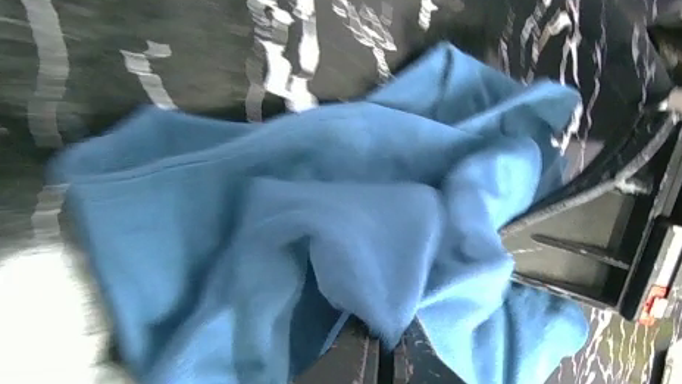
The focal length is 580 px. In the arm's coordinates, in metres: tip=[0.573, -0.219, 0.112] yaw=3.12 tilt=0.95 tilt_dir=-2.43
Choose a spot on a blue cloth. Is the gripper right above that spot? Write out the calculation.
Blue cloth: pixel (237, 237)
Where the gripper would land: (314, 285)
Error right in the image ≈ -0.004 m
Error up in the image ≈ 0.008 m
Image right, in the arm's axes = (cos(yaw), sin(yaw)) = (cos(3.12), sin(3.12)) = (-1.000, 0.022)
Image up, in the arm's axes = (-sin(yaw), cos(yaw)) = (-0.022, -1.000)
Move = error right · image right + error up · image up = -0.004 · (-1.000, 0.022) + 0.008 · (-0.022, -1.000) = (0.004, -0.008) m
New position = tip + move = (0.573, -0.219) + (0.004, -0.008) = (0.577, -0.227) m
Length of the move = √(0.004² + (-0.008)²) = 0.009 m
Lined up (within 0.02 m)? 0.009 < 0.02, so yes
